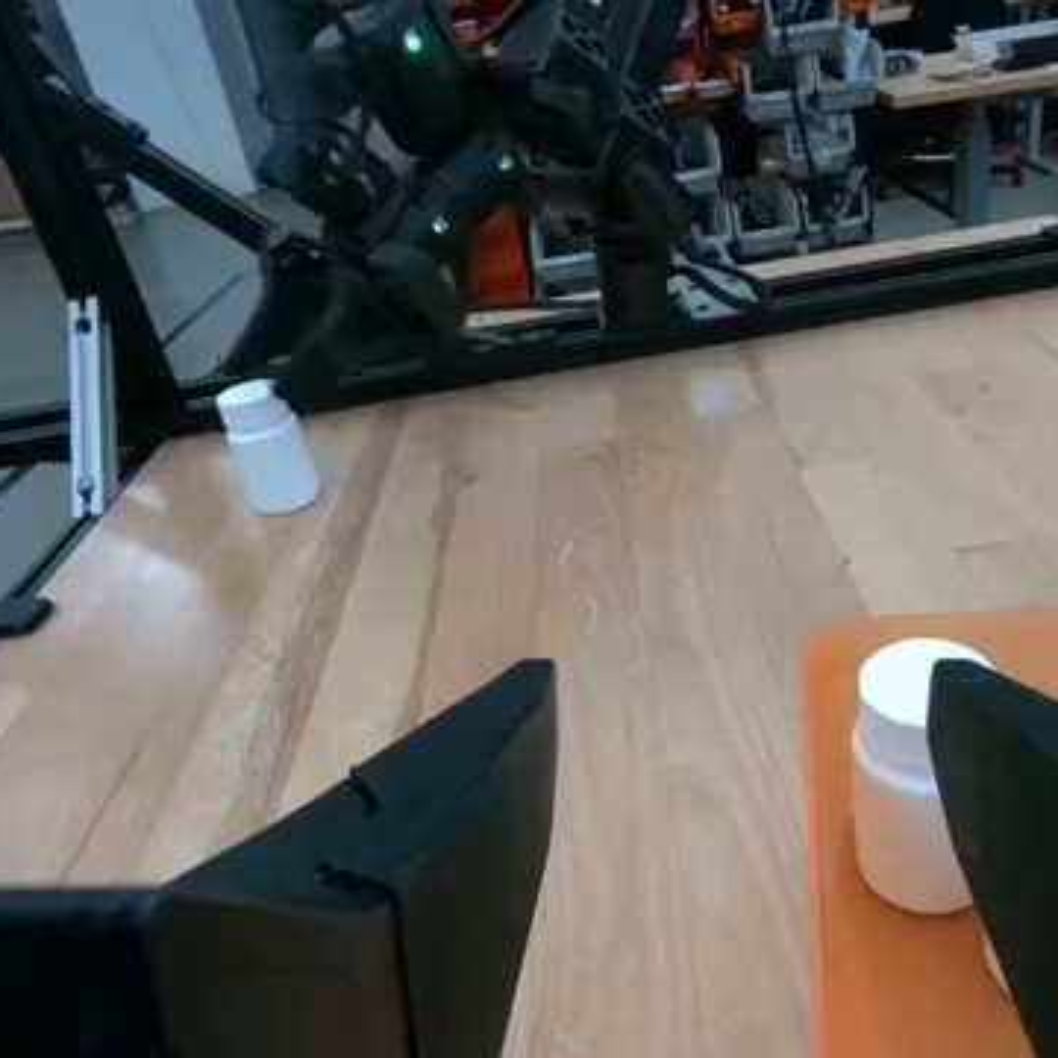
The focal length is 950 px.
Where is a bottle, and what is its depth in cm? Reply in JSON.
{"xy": [268, 445], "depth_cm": 53.2}
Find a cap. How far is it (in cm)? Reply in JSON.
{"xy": [894, 674], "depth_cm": 25.0}
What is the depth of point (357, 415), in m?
0.66
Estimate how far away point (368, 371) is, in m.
0.68
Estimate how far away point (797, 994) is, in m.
0.25
